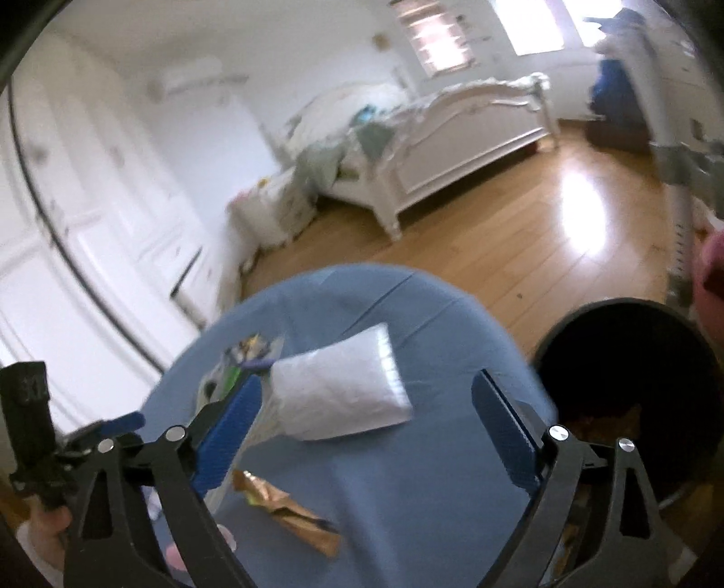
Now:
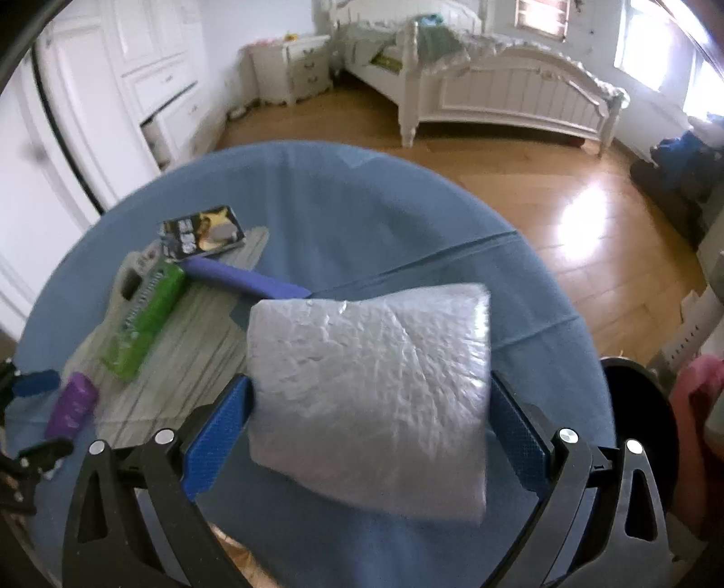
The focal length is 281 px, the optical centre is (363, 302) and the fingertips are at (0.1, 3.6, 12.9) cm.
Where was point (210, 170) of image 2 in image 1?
[240, 316]
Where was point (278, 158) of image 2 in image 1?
[277, 296]
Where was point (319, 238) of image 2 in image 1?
[309, 328]
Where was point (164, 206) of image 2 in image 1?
[219, 343]
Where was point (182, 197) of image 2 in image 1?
[229, 334]
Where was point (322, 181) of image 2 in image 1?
[305, 298]
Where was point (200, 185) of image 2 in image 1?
[238, 324]
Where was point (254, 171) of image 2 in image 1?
[267, 307]
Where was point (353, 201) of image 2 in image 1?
[323, 302]
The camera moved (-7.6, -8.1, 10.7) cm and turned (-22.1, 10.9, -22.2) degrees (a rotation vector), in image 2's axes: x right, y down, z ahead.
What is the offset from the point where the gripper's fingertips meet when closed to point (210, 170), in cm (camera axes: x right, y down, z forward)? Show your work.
Match in image 1: (240, 316)
Lens distortion: too large to triangulate
Depth by eye: about 24.3 cm
Right of the camera: about -16.2 cm
Down from the camera: about -14.0 cm
Offset = (right, down, depth) - fingertips = (-16.2, -14.0, 24.3) - (0.1, 3.6, 12.9) = (-16.3, -17.6, 11.4) cm
If I closed now, would that point be between the fingertips? no
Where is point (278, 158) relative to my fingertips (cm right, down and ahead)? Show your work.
Match in image 1: (277, 296)
Lens distortion: too large to triangulate
Depth by eye: about 23.8 cm
Right of the camera: about -8.3 cm
Down from the camera: about -13.9 cm
Offset = (right, down, depth) - fingertips = (-8.3, -13.9, 23.8) - (0.1, 3.6, 12.9) = (-8.4, -17.5, 10.9) cm
If I closed now, would that point be between the fingertips? no
